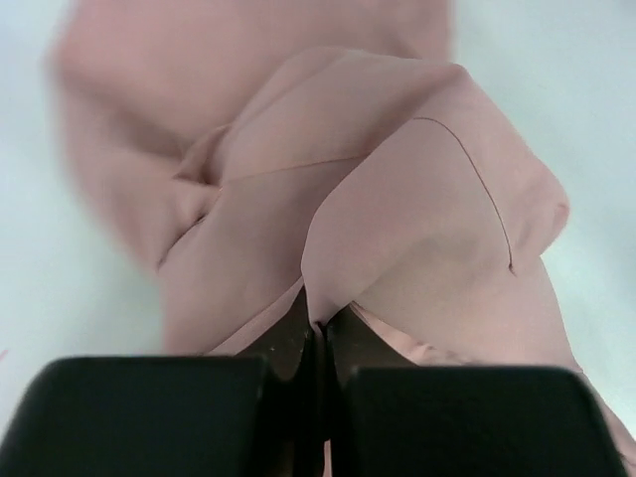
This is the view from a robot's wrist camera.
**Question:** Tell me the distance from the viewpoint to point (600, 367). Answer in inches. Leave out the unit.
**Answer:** 9.3

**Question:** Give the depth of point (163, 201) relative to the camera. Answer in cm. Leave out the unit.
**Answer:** 18.9

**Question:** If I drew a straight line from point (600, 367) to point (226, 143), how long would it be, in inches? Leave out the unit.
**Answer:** 10.1

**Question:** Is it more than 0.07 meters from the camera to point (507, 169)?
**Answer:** Yep

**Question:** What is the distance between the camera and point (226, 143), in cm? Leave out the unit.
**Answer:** 19.3

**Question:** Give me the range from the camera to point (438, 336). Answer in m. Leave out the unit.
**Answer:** 0.175

